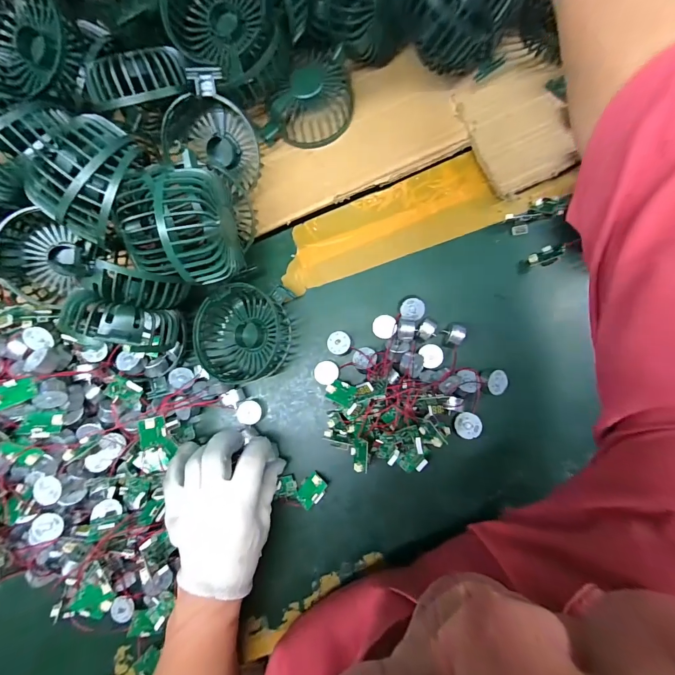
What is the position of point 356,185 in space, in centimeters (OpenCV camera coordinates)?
(1.9, -14.9, 34.3)

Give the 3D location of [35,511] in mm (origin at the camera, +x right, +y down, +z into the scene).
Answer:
(-268, 155, 310)

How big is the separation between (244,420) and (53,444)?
16.4cm

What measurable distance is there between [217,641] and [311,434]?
7.00 inches

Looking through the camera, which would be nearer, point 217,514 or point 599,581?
point 599,581

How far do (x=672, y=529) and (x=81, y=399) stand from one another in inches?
16.10

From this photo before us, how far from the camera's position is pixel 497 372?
325 millimetres

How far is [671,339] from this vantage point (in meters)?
0.170

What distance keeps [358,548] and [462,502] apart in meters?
0.108

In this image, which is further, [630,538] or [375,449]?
[375,449]

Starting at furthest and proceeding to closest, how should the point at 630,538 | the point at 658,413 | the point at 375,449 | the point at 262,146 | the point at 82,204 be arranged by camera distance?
the point at 262,146 → the point at 375,449 → the point at 82,204 → the point at 658,413 → the point at 630,538

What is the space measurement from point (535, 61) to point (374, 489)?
447mm

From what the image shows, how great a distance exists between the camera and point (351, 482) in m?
0.344

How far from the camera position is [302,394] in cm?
35.6

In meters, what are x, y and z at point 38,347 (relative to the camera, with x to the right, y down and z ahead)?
(-0.262, 0.009, 0.306)

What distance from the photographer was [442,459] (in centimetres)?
32.8

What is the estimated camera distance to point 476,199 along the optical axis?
14.14 inches

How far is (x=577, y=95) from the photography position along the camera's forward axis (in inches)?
8.99

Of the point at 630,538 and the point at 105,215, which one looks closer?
the point at 630,538

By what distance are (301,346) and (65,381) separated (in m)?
0.219

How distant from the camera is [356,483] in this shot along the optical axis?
344 mm

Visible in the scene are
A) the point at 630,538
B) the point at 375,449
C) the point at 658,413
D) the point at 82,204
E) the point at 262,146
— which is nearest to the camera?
the point at 630,538

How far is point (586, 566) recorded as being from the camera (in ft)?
0.533
